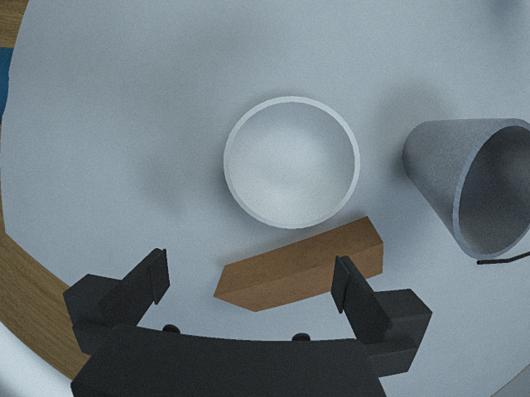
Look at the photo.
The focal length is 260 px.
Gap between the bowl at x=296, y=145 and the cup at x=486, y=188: 3 cm
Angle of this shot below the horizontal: 68 degrees
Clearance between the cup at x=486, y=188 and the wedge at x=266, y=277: 3 cm
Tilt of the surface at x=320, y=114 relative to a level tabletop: 60 degrees
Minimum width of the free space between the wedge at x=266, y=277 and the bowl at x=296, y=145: 2 cm
